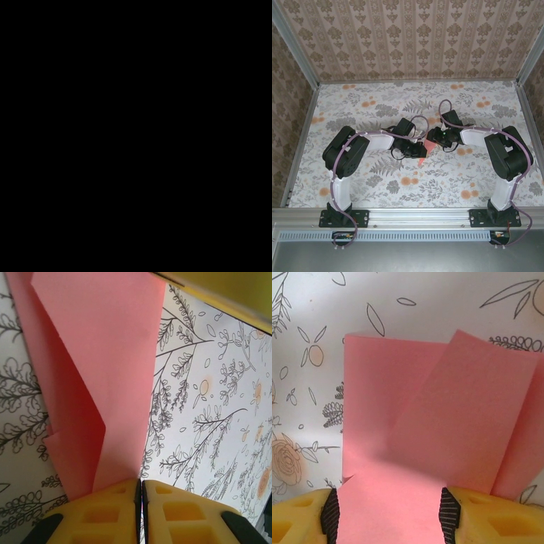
| camera depth of the sheet at (x=442, y=410) (centimetres) | 8.7 |
| pixel (x=284, y=420) camera range (centimetres) | 13.7 |
| pixel (x=396, y=516) depth (from camera) (centimetres) | 10.8 |
| lens-to-pixel (x=499, y=451) distance (centimetres) | 8.2 |
| estimated 3D distance, the sheet at (x=442, y=410) to pixel (x=513, y=277) (centimetres) | 4.1 |
| depth to pixel (x=466, y=505) (centimetres) | 7.7 |
| straight-line distance pixel (x=438, y=337) to pixel (x=396, y=516) (centimetres) | 7.0 |
